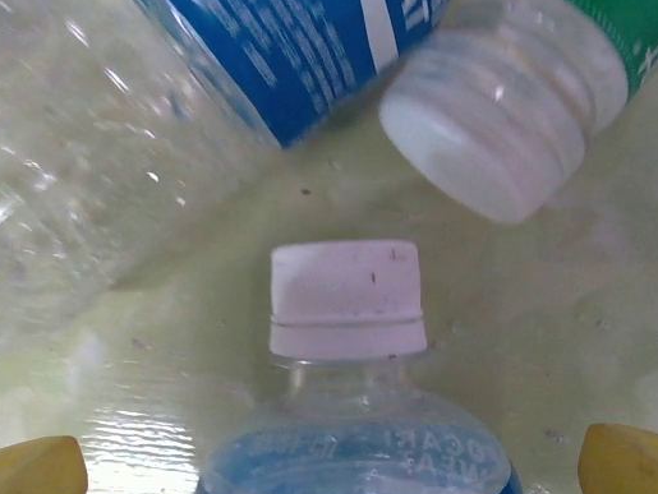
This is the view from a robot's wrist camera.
Which is nearer to us in this shot, the surface at (360, 178) or the surface at (55, 483)?
[1] the surface at (360, 178)
[2] the surface at (55, 483)
2
Under 1.5 in from the camera, the surface at (373, 400)?
[1] No
[2] Yes
1
I want to know how far the surface at (10, 301) is from the camera.
[1] 5.6 in
[2] 2.9 in
1
Estimate the distance between the camera and the surface at (35, 338).
[1] 5.6 in
[2] 2.4 in
[3] 1.5 in
[4] 3.6 in
1
For the log: distance between the surface at (360, 178) and the surface at (10, 301)?
[1] 2.1 in
[2] 8.5 in
[3] 1.1 in
[4] 4.3 in
4
What is the direct line distance between the surface at (55, 483) and the surface at (373, 400)?
[1] 3.7 in
[2] 2.3 in
2
Calculate the distance from the surface at (334, 204) to the surface at (35, 338).
[1] 0.9 in
[2] 7.8 in
[3] 1.8 in
[4] 3.8 in
4
Is the surface at (334, 204) in excess of 2.8 in from the lens?
[1] Yes
[2] No
1
